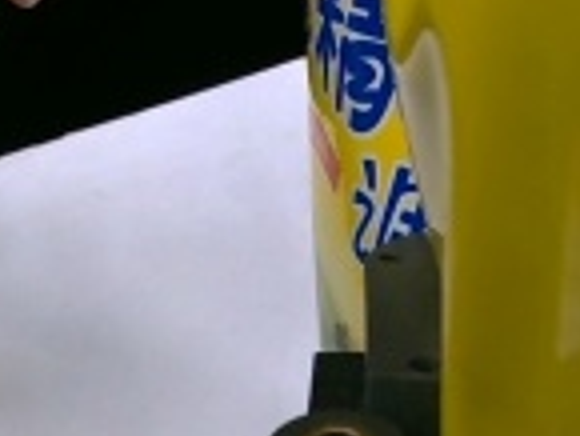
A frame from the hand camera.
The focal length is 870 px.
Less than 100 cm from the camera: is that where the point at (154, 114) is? Yep
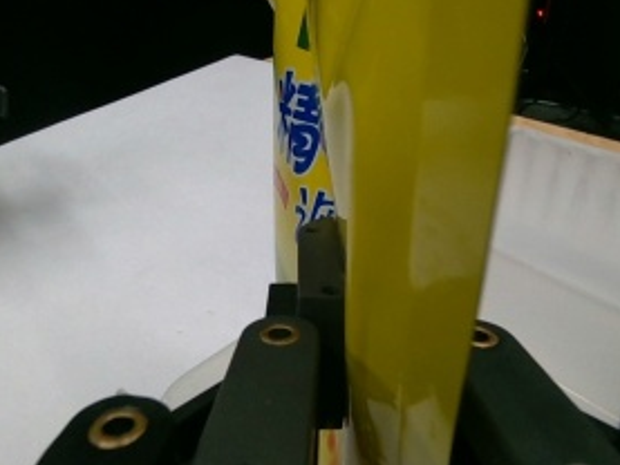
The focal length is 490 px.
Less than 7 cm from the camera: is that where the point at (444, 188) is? Yep
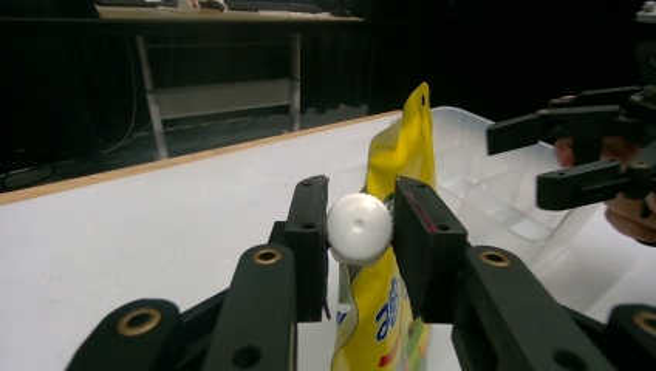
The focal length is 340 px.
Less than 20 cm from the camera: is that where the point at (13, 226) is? Nope
